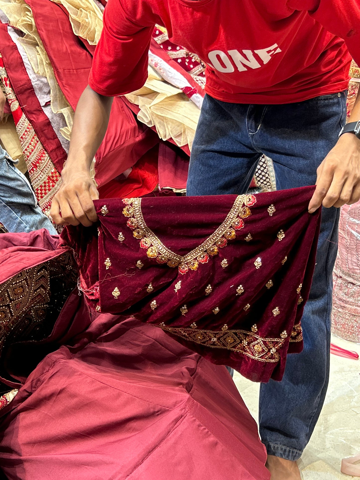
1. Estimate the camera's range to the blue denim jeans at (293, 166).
~155.8 cm.
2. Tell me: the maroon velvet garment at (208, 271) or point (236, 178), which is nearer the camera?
The maroon velvet garment at (208, 271).
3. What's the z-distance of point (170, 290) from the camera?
~144.0 cm.
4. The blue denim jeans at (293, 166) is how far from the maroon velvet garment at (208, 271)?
~33.9 cm.
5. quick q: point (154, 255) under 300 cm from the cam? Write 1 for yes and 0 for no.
1
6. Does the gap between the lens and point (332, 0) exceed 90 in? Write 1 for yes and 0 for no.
0
